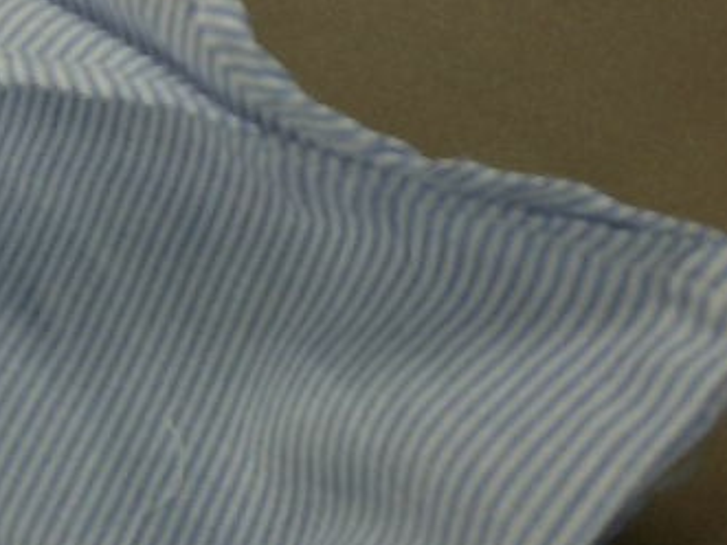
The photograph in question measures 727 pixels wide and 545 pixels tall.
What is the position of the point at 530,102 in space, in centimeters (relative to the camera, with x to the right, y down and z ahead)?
(2.8, -2.9, 17.5)

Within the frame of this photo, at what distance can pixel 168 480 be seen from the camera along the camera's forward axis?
0.160 metres

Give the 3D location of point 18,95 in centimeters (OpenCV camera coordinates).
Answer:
(-5.9, -3.0, 16.7)

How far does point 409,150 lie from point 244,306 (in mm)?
37

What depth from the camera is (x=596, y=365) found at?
14.2 cm

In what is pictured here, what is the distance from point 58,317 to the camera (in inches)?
6.56

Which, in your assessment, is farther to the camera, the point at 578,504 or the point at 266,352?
the point at 266,352

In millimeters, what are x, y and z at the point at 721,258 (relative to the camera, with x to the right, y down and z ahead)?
(45, -2, 137)

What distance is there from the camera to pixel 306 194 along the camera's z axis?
155 millimetres

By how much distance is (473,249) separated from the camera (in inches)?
5.84

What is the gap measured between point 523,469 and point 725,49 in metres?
0.081

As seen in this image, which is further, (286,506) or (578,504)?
(286,506)

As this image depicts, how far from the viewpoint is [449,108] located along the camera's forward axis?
0.577 ft

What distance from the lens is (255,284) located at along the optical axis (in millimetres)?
161

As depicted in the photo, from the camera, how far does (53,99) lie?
0.544ft

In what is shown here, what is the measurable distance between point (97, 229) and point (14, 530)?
0.163ft

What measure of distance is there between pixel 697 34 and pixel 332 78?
0.200 ft

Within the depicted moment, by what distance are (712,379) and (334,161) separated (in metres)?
0.058

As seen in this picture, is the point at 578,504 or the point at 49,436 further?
the point at 49,436

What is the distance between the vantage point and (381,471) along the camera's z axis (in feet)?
0.483
